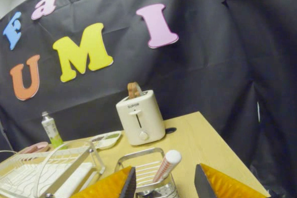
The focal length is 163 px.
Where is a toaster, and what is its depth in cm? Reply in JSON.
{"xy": [140, 117], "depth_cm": 47.8}
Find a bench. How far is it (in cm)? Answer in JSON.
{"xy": [191, 140], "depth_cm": 42.3}
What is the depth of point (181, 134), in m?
0.488
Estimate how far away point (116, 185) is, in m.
0.107
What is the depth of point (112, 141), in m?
0.569
